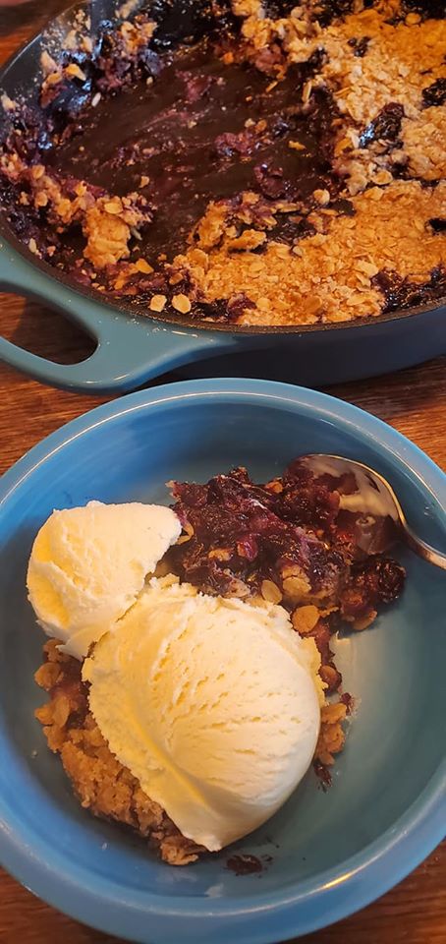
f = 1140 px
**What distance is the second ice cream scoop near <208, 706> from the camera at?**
Close to 0.316 meters.

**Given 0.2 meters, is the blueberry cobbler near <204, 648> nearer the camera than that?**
No.

